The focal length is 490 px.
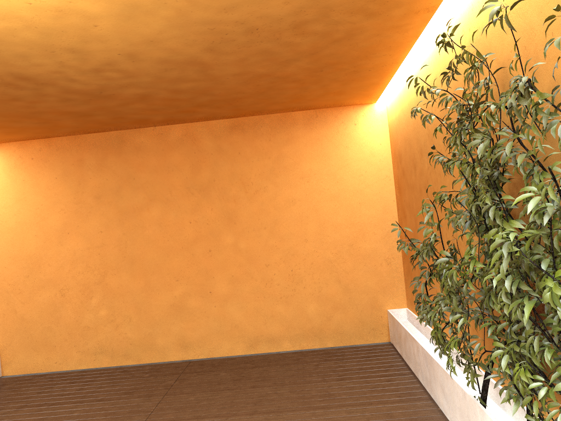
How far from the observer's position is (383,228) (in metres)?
6.10

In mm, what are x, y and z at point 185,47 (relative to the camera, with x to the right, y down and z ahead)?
(-713, -1218, 3642)

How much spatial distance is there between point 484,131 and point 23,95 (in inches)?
155

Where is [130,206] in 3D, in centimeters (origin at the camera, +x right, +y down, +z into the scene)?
(-192, -5, 624)

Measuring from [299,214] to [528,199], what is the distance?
4188 mm

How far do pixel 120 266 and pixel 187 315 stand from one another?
1063 millimetres

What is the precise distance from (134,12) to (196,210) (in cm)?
344

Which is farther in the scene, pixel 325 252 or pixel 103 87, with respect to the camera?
pixel 325 252

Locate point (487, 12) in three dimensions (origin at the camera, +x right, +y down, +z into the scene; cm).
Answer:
(122, -117, 287)

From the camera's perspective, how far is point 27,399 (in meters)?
5.17

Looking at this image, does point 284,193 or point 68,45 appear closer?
point 68,45

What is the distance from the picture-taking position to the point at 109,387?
5302 millimetres

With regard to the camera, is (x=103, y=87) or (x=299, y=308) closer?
(x=103, y=87)

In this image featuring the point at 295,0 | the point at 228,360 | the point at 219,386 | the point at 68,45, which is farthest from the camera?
the point at 228,360

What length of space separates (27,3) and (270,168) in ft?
12.2

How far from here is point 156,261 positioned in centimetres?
621

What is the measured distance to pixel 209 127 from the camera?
245 inches

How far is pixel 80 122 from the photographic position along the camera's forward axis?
5.62m

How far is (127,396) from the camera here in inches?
196

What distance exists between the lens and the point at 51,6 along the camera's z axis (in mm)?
2804

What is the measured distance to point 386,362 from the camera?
17.1 feet

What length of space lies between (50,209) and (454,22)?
525 centimetres

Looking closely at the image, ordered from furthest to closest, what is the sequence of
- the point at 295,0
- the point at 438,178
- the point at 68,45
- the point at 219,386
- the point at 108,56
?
the point at 219,386 > the point at 438,178 > the point at 108,56 > the point at 68,45 > the point at 295,0
